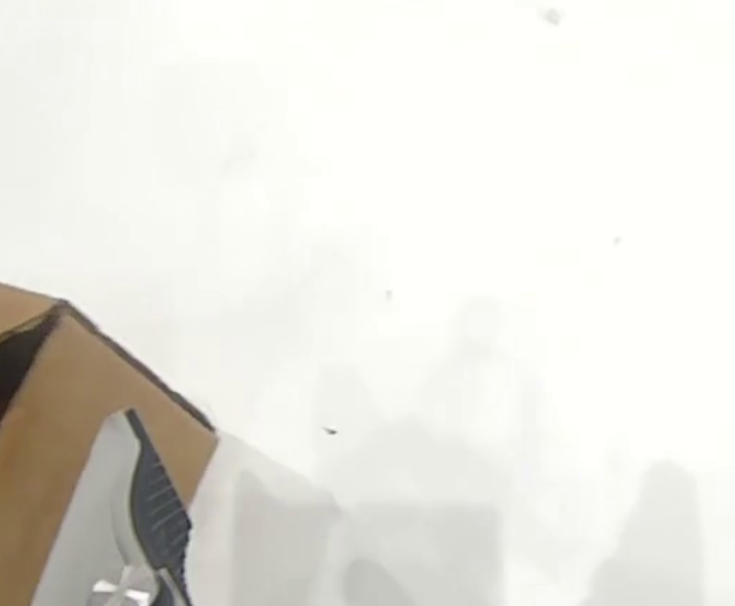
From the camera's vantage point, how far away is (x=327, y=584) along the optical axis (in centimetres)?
17.8

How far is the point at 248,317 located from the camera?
220mm

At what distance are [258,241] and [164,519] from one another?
0.140 m

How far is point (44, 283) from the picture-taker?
0.233 meters

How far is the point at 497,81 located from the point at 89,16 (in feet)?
0.544

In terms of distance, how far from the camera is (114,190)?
9.82 inches

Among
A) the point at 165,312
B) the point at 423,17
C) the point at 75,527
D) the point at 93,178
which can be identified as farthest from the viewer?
the point at 423,17

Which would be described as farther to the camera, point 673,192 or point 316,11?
point 316,11

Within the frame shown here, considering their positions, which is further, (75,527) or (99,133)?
(99,133)

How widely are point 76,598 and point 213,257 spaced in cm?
15.5

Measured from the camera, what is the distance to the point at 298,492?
19.1 centimetres

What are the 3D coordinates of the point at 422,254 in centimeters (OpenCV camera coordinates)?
(2.0, -1.6, 22.6)

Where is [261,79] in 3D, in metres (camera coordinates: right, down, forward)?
(-0.037, -0.083, 0.270)

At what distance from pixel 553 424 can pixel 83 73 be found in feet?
0.719

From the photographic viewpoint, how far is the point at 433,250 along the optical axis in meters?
0.226

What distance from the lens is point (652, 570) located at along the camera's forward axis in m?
0.170

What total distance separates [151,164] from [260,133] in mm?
39

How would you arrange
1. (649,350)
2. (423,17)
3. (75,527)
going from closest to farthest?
(75,527) < (649,350) < (423,17)

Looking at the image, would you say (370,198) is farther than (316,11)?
No

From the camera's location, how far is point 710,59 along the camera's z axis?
25.9 cm

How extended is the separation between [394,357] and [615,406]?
0.068m

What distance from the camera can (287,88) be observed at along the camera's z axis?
0.874 feet

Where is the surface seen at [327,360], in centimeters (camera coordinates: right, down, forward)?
(-1.0, 1.7, 21.0)
